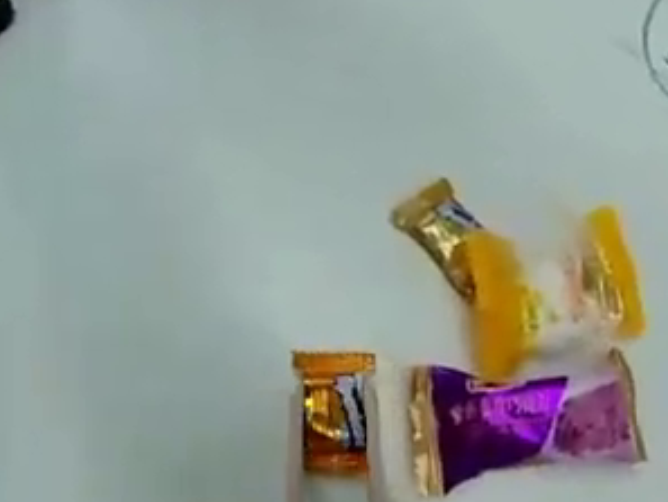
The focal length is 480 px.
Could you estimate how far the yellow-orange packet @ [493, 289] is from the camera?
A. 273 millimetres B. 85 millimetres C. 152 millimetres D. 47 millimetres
C
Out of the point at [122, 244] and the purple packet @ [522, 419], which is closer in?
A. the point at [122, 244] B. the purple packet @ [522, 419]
B
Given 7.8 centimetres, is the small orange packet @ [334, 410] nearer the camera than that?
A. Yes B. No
B
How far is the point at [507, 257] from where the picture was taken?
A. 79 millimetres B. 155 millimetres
B
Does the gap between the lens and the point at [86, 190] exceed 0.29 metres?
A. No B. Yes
A
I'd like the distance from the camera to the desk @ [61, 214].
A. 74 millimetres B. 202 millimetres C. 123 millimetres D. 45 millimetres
B
